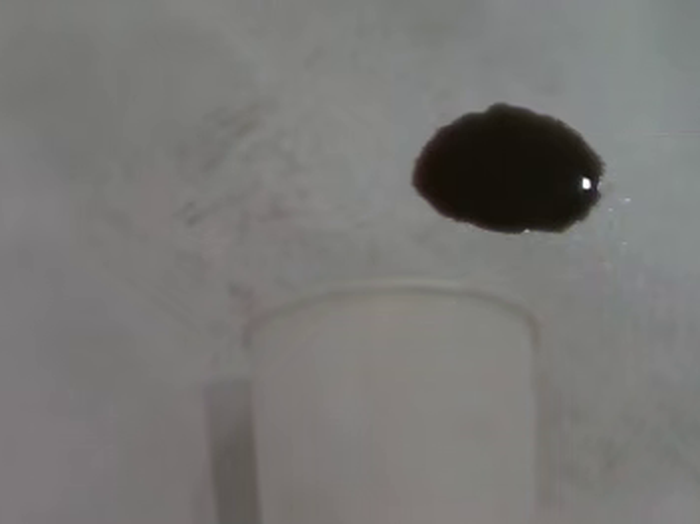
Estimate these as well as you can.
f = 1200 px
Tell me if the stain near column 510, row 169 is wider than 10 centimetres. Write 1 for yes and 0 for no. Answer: 0
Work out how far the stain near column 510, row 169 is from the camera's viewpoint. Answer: 36.8 centimetres.
